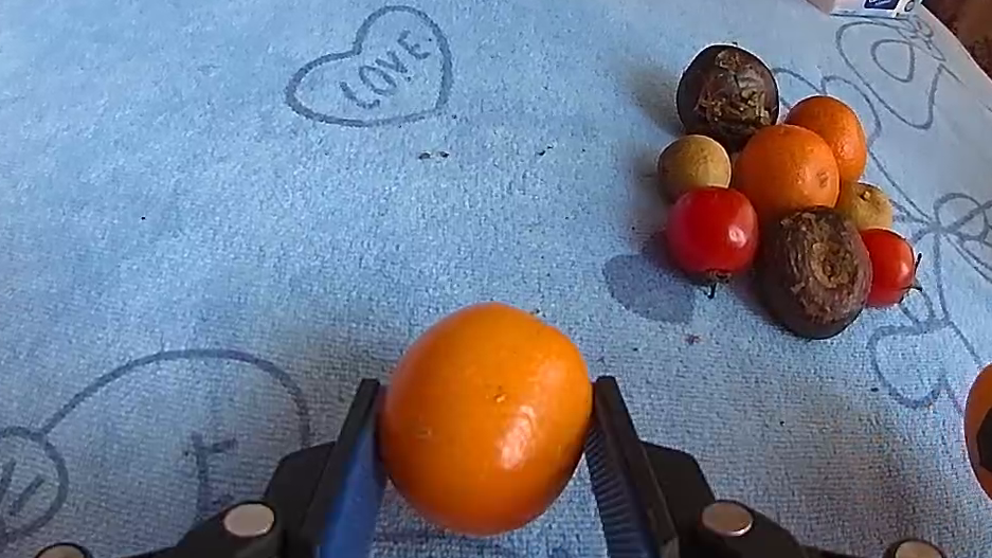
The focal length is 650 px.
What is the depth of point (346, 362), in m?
0.15
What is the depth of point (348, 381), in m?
0.15
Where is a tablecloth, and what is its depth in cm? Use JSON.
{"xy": [156, 125], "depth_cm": 19.2}
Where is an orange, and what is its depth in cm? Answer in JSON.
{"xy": [487, 416], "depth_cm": 9.6}
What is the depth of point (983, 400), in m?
0.12
